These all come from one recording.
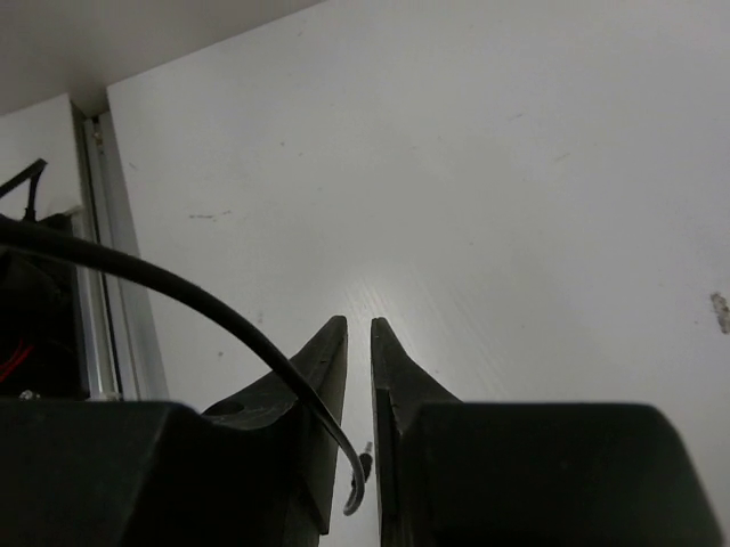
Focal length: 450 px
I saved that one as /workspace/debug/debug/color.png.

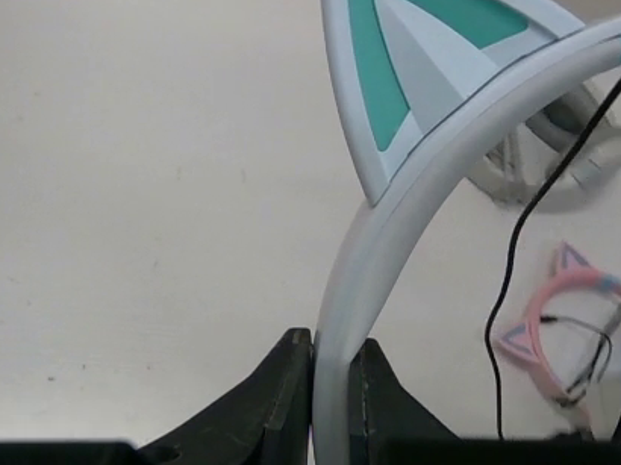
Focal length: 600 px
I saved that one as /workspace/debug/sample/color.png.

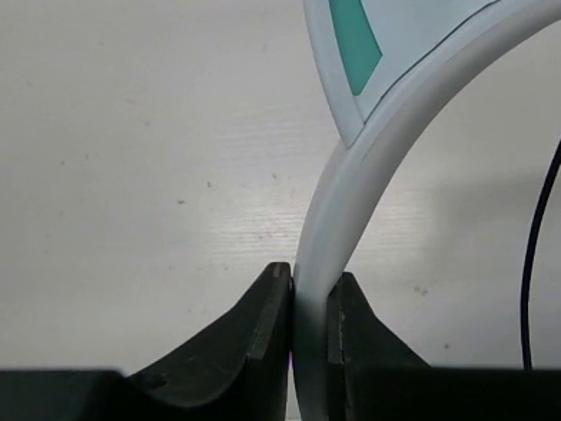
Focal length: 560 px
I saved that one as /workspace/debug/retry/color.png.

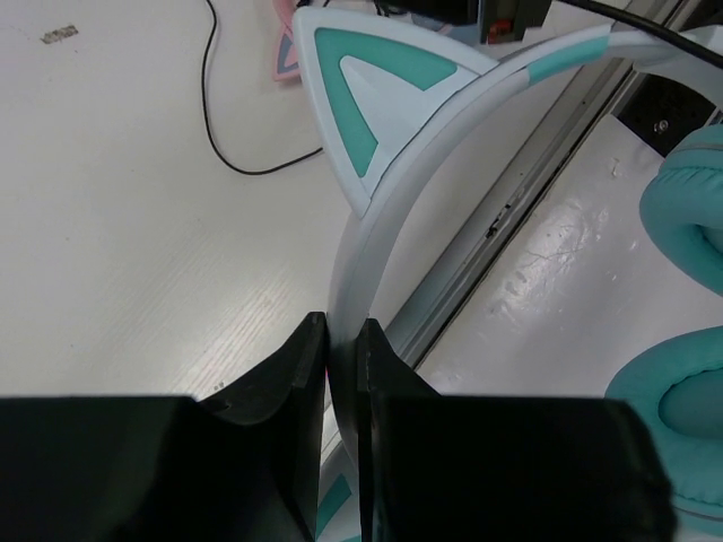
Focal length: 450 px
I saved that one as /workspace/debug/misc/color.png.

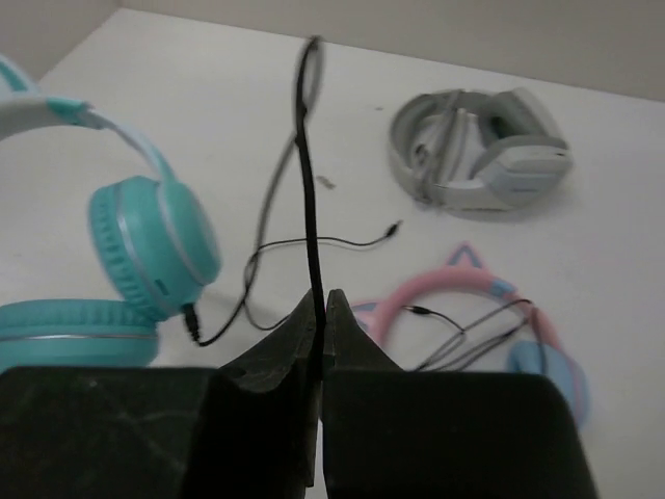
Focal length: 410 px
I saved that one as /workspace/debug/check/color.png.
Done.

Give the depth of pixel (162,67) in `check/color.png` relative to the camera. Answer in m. 0.691
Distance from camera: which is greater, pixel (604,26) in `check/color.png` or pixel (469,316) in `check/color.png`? pixel (604,26) in `check/color.png`
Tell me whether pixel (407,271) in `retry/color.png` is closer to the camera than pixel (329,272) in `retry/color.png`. nope
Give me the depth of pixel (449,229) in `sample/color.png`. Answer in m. 0.662
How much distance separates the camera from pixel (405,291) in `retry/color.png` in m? 0.377
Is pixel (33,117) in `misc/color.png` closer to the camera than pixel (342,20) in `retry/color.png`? nope
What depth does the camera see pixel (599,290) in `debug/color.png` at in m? 0.328
